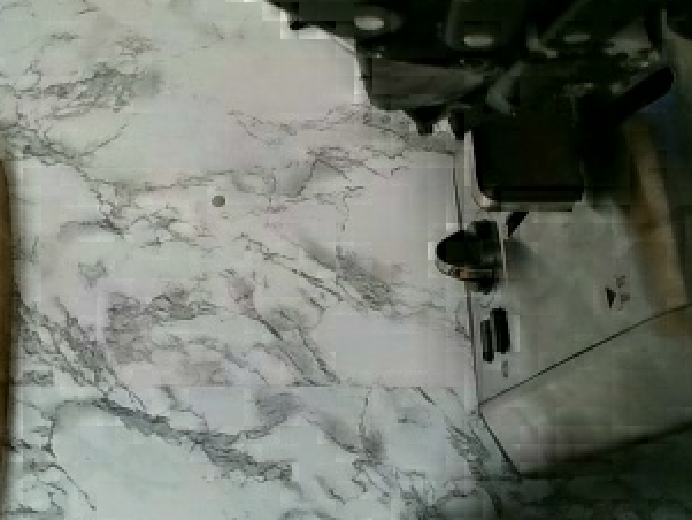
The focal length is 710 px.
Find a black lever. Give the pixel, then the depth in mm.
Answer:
(472, 256), 268 mm

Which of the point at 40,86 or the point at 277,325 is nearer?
the point at 277,325

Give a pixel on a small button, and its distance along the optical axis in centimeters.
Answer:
(497,330), 25.5 centimeters

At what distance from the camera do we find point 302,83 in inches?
13.97

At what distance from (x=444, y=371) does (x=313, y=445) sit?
65 millimetres

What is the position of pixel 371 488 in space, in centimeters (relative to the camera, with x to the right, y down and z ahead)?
(1.0, 9.4, 29.4)

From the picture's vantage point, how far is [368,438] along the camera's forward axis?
0.301 metres

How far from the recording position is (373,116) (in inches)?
13.88

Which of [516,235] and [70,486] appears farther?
[70,486]

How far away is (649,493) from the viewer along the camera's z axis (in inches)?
12.03

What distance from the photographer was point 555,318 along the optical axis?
210mm

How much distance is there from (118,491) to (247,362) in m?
0.072

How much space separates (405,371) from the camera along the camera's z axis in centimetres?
31.1

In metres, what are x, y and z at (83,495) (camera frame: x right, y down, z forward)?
(-0.105, 0.094, 0.282)

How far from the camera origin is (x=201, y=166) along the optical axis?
1.100 feet

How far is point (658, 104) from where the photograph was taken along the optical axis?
0.559 feet

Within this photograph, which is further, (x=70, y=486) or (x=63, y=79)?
(x=63, y=79)

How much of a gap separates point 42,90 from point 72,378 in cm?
14.3

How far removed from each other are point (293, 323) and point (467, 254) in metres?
0.088
